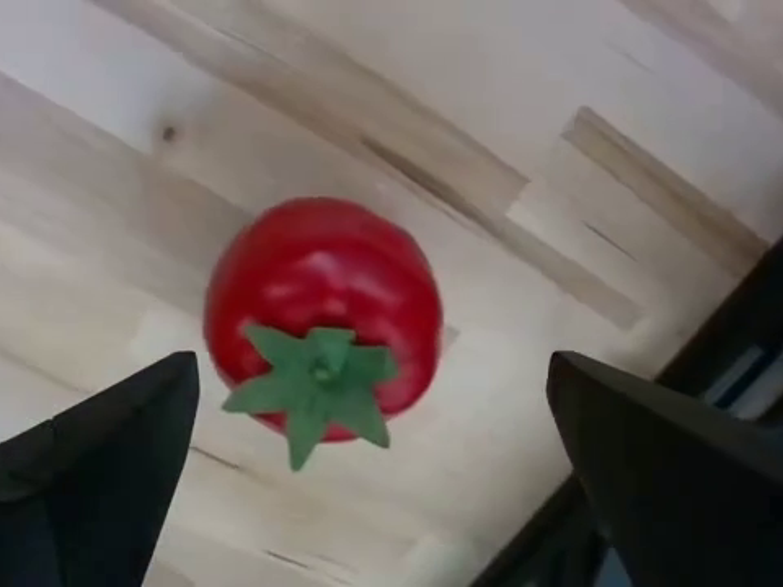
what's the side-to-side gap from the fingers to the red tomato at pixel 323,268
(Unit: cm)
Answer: left by 1.4 cm
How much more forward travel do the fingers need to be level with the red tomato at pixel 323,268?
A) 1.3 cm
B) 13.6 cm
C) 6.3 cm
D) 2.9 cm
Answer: D)
